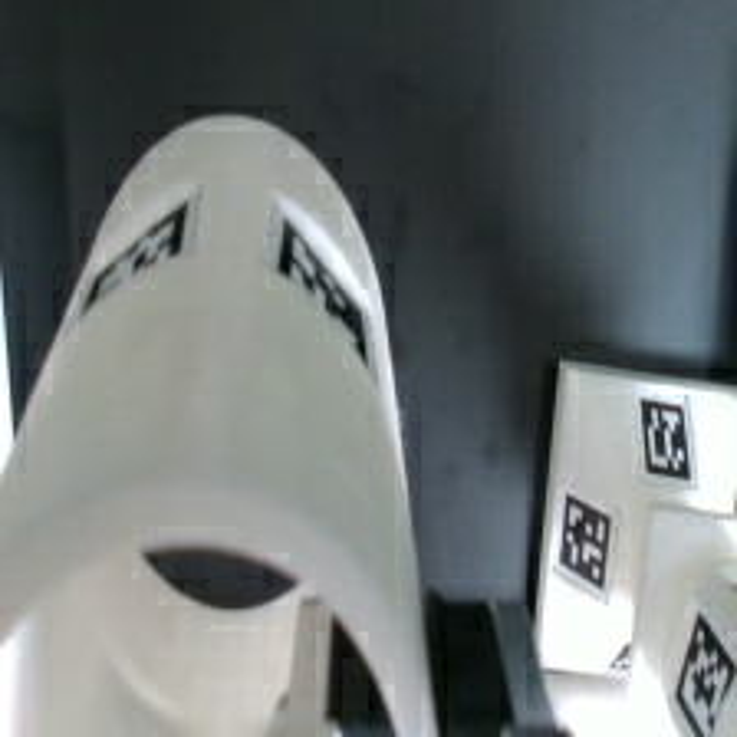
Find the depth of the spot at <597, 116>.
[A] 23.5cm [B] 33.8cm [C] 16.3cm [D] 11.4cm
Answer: A
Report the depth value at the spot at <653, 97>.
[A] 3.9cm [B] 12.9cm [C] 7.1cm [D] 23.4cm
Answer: D
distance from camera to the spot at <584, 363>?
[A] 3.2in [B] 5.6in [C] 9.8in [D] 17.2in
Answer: C
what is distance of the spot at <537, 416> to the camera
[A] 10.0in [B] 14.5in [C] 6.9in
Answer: A
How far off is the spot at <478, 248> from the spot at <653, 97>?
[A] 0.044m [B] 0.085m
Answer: B
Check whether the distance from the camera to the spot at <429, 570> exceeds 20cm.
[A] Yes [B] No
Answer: A
